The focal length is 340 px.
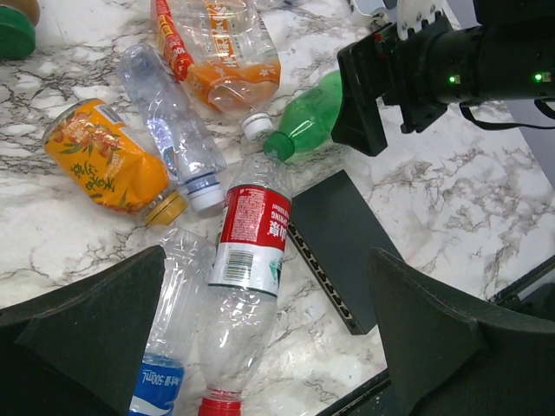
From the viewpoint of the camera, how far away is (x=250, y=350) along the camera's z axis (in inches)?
10.62

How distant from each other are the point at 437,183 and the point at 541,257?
0.231 metres

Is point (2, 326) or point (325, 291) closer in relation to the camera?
point (2, 326)

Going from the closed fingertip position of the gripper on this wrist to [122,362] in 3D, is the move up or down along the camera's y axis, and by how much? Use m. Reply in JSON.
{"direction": "down", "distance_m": 0.030}

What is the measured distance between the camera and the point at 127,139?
26.9cm

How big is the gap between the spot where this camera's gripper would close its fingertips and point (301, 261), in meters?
0.223

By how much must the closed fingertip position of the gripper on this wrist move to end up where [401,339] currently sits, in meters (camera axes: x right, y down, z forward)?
(0.045, 0.022, -0.041)

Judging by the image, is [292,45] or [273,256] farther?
[292,45]

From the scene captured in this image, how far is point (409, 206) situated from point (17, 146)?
44.3 cm

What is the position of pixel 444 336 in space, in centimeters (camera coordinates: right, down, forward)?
(3.9, 3.0, 8.0)

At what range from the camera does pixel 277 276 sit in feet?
0.956

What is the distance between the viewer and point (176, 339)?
0.934 feet

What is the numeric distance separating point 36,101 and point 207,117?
0.160 m

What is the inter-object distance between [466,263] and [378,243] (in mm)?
174

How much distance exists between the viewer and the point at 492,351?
0.204ft

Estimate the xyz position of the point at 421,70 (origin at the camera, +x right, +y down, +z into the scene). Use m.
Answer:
(0.116, -0.117, 0.279)

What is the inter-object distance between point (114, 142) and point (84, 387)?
0.217 meters

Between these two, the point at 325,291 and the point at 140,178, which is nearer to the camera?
the point at 140,178

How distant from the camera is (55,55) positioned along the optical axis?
332 mm

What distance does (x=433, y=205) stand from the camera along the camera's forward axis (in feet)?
1.585

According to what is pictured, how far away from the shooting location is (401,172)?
1.568ft

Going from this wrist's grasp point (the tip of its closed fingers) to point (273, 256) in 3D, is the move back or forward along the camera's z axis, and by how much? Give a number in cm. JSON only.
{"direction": "forward", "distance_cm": 14.0}

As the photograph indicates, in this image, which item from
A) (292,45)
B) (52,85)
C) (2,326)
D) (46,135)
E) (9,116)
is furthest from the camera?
(292,45)

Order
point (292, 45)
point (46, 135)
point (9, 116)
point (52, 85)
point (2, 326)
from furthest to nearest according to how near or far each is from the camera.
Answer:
point (292, 45), point (52, 85), point (9, 116), point (46, 135), point (2, 326)

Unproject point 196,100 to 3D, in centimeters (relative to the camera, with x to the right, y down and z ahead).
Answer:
(-9.4, -12.6, 38.0)

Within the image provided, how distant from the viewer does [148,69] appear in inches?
12.81

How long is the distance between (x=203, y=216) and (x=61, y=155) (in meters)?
0.131
